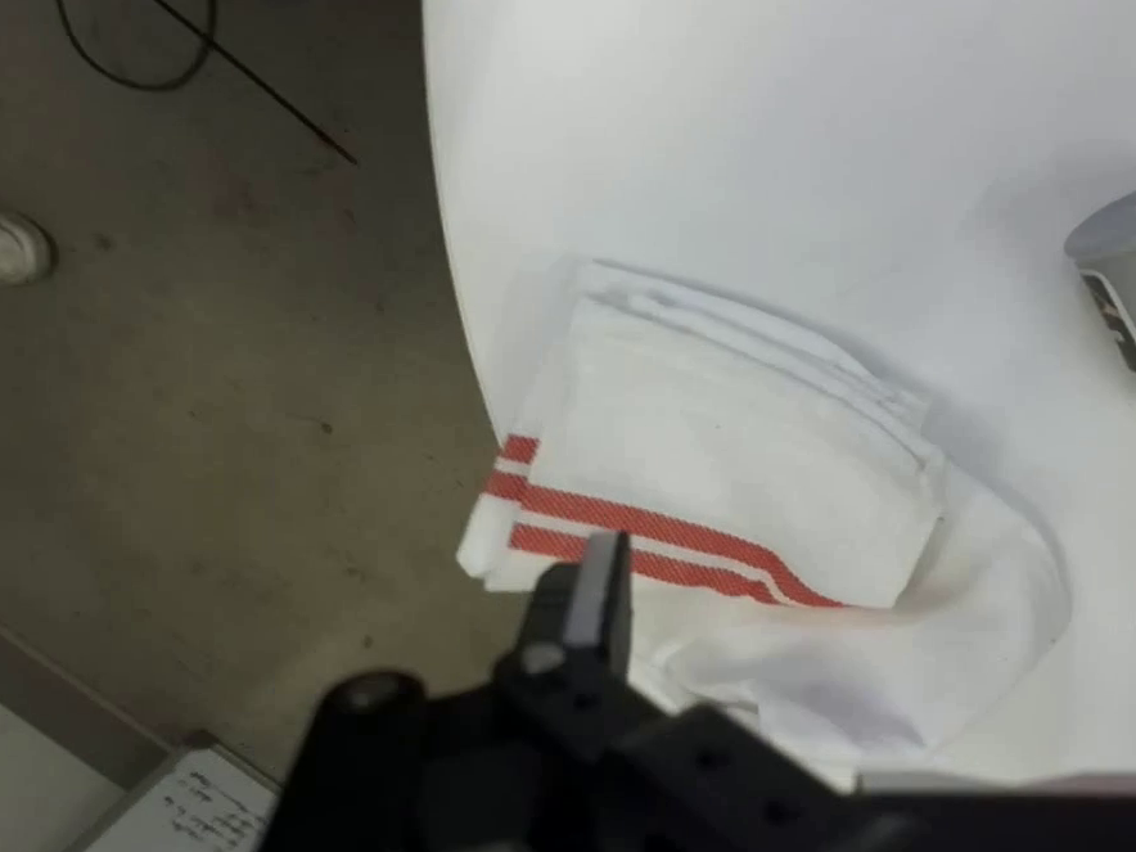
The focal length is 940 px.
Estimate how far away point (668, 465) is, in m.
0.332
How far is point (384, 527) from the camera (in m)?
1.366
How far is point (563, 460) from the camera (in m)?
0.339
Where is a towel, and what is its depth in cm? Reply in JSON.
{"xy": [852, 594], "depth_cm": 32.1}
